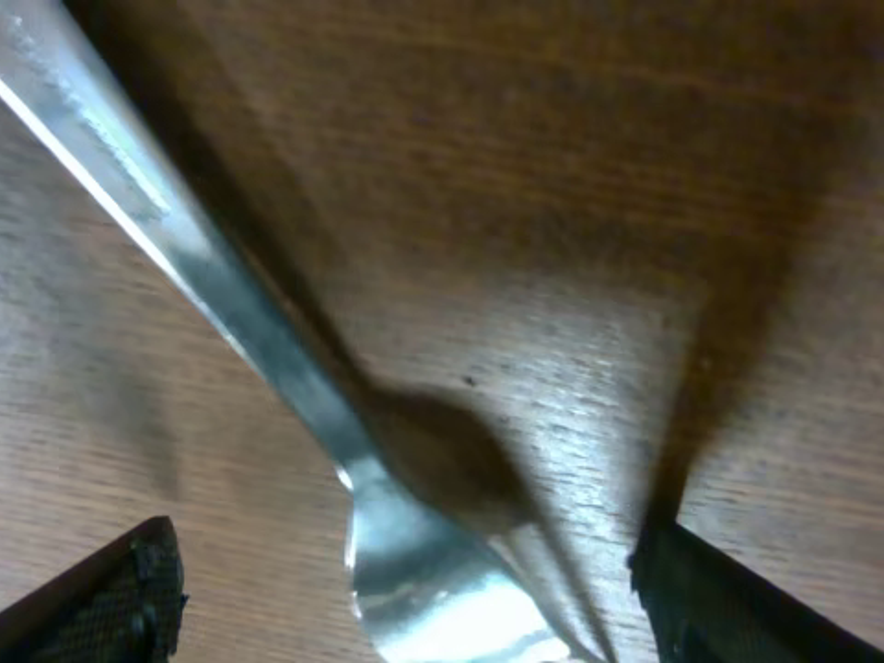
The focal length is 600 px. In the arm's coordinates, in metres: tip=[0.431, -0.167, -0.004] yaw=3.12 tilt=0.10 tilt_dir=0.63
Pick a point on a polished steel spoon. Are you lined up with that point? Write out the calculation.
Polished steel spoon: pixel (446, 608)
Where the gripper would land: (407, 537)
Gap right in the picture: about 0.007 m
Gap up in the picture: about -0.014 m
Picture right, in the arm's axes = (cos(yaw), sin(yaw)) = (cos(3.12), sin(3.12)) = (-1.000, 0.022)
Picture up, in the arm's axes = (-sin(yaw), cos(yaw)) = (-0.022, -1.000)
Move = gap right * picture right + gap up * picture up = 0.007 * (-1.000, 0.022) + (-0.014) * (-0.022, -1.000) = (-0.007, 0.014) m
Target = tip + move = (0.431, -0.167) + (-0.007, 0.014) = (0.424, -0.153) m
Length of the move = sqrt((-0.007)^2 + 0.014^2) = 0.016 m
Lined up (within 0.02 m)? 0.016 < 0.02, so yes
